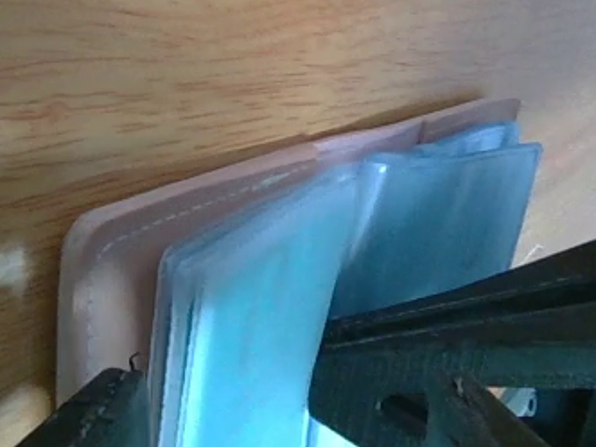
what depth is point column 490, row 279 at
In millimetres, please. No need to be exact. 164
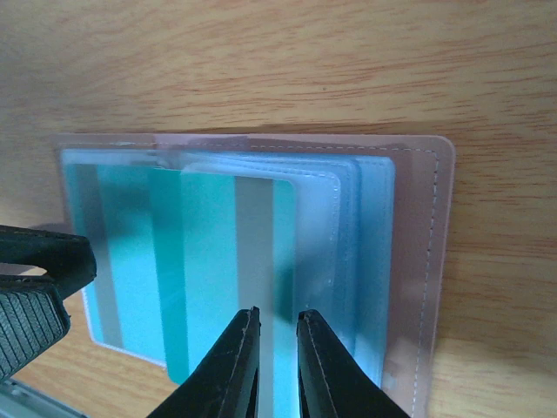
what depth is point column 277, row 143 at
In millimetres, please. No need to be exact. 107
